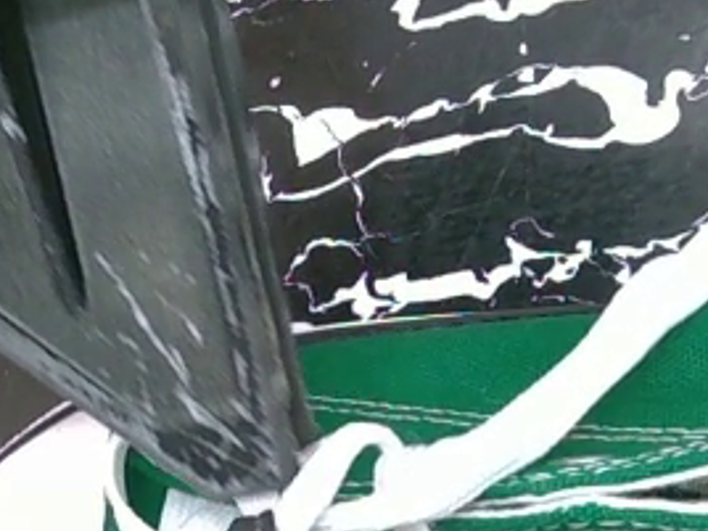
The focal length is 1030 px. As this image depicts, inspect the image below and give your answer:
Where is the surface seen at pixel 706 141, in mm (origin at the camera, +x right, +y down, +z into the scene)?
(73, -25, 222)

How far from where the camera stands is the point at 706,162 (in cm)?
22.0

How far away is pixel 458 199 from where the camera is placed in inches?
9.51

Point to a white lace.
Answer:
(371,487)

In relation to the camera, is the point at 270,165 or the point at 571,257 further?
the point at 270,165

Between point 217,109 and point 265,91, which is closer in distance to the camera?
point 217,109

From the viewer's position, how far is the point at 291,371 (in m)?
0.14

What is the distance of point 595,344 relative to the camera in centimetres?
15.9

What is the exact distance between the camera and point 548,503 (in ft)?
0.45

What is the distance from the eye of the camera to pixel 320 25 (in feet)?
0.91

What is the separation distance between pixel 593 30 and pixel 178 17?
0.14 m

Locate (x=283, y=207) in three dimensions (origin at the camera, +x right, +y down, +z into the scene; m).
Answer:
(-0.018, -0.014, 0.262)

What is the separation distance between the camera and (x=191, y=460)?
130 millimetres

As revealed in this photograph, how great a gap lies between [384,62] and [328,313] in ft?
0.21

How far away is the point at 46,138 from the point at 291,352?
43 mm

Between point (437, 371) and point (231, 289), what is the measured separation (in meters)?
0.07

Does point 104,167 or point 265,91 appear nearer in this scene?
point 104,167

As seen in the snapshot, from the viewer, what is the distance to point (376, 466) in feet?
0.47
